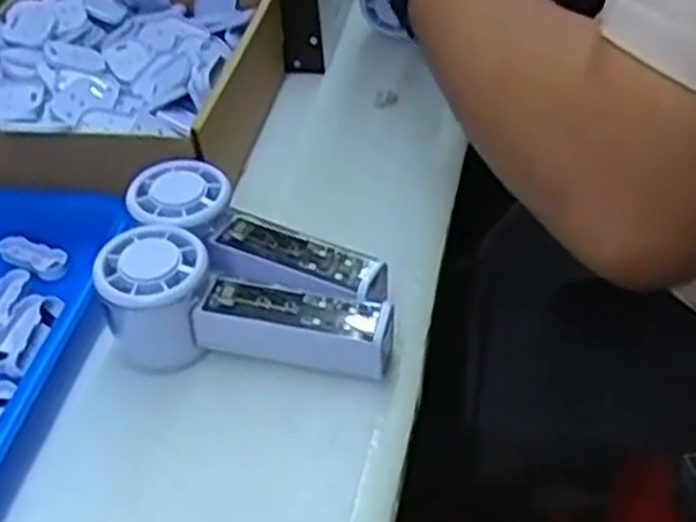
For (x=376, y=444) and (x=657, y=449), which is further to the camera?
(x=657, y=449)

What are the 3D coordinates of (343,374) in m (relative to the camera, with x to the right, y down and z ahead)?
(-0.002, 0.059, 0.457)

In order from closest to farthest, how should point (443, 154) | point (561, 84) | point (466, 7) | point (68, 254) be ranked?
point (561, 84)
point (466, 7)
point (68, 254)
point (443, 154)

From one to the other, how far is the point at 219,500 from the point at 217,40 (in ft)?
1.114

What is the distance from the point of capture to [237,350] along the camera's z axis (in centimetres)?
46.2

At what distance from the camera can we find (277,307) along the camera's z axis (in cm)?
45.1

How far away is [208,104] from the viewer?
0.571 metres

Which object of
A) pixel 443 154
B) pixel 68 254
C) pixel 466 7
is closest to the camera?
pixel 466 7

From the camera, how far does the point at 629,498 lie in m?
0.647

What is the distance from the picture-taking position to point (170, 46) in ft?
2.039

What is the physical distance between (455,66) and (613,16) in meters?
0.100

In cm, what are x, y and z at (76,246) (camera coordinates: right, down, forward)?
(-16.5, -0.9, 53.9)

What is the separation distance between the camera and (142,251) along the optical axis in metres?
0.460

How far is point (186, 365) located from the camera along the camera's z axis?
0.473 metres

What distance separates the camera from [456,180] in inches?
23.47

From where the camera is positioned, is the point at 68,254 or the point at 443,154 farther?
the point at 443,154

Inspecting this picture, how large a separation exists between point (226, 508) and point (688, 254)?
0.244 metres

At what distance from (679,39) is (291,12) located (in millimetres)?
375

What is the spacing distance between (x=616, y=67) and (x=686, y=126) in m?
0.041

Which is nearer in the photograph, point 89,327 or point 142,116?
point 89,327

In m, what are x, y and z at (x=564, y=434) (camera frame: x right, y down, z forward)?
(0.157, 0.126, 0.632)

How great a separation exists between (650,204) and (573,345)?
24.0cm

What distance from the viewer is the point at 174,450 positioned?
0.438 meters
